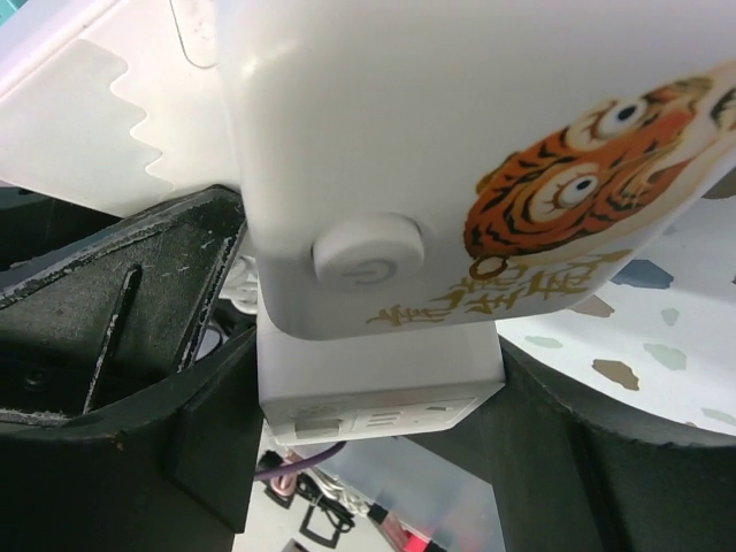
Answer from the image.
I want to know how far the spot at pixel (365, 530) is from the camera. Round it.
Close to 188 cm.
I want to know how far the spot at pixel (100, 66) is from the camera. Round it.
Close to 9 cm.
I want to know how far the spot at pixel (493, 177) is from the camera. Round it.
Close to 6 cm.
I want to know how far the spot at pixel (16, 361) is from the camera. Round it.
Close to 13 cm.
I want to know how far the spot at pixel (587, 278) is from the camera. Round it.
Close to 8 cm.
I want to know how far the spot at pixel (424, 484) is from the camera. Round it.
Close to 47 cm.
